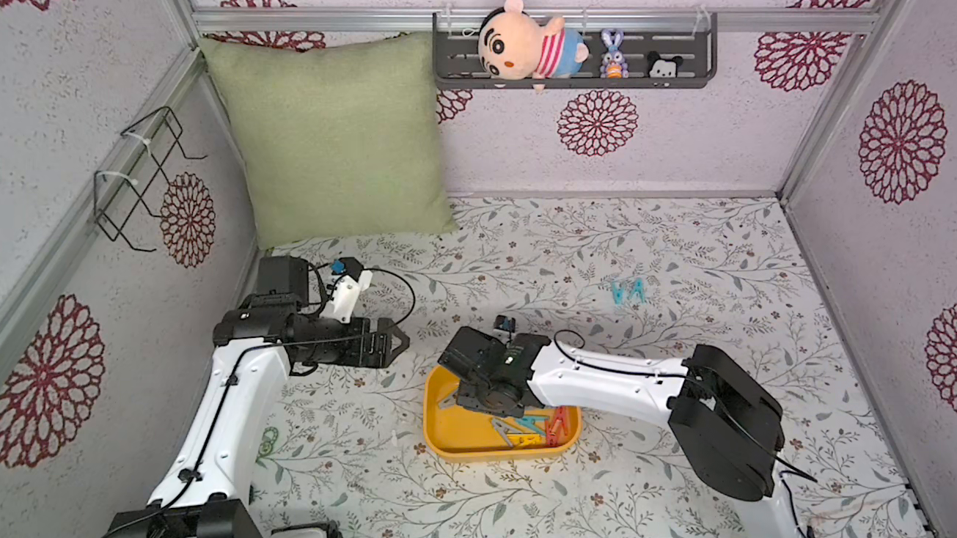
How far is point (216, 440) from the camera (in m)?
0.458
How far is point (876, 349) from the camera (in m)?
1.006
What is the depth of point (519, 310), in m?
1.053
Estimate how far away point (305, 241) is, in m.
1.158
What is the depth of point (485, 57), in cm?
89.5
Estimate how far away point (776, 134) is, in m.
1.178
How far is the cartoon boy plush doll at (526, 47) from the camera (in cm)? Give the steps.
Physical size ≈ 17.0 cm
Edge pixels: (481, 20), (572, 74)
Size in the image = √((572 - 481)² + (74 - 20)²) = 106 px
Focal length ≈ 550 px
Distance from the camera = focal length × physical size / size in the image = 550 × 17.0 / 106 = 88.2 cm
